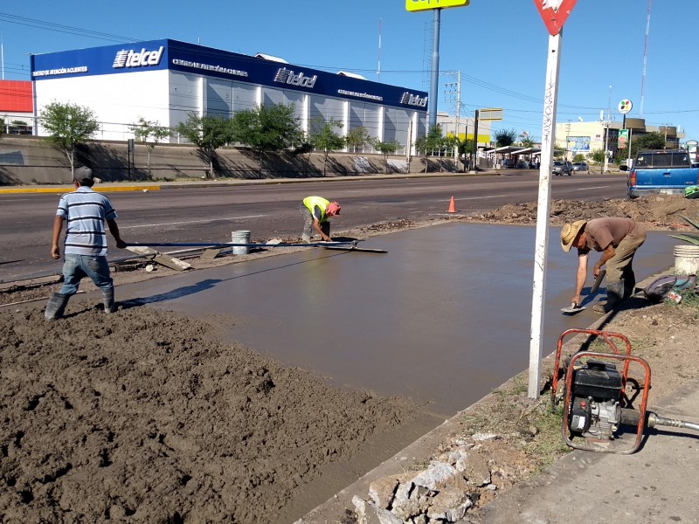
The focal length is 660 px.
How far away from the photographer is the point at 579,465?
153 inches

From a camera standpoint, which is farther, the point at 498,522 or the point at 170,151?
the point at 170,151

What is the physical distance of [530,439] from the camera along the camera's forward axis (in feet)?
13.8

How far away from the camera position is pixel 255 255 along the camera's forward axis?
11320 millimetres

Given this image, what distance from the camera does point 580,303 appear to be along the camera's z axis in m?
8.17

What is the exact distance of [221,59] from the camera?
2052 inches

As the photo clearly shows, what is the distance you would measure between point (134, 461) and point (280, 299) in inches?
174

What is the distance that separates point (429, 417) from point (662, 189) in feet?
70.9

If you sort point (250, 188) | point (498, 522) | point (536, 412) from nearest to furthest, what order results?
point (498, 522) → point (536, 412) → point (250, 188)

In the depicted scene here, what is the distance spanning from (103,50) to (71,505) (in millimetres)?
54983

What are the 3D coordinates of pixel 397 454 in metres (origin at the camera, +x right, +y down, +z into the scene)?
(0.29, 1.18, 4.05)

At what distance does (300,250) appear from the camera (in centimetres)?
1200

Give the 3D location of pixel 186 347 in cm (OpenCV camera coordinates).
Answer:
(-146, 76, 591)

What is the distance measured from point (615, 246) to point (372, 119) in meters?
65.0

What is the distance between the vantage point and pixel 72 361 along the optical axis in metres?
5.33

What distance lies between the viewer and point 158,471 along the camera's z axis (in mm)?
3740

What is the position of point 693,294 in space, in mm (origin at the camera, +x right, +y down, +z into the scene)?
(4081, 389, 7828)

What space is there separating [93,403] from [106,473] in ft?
3.21

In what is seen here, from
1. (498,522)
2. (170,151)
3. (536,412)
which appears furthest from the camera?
(170,151)

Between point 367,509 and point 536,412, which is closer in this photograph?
point 367,509

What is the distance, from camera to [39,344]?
227 inches

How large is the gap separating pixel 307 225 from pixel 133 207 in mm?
10284

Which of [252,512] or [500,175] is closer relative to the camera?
[252,512]
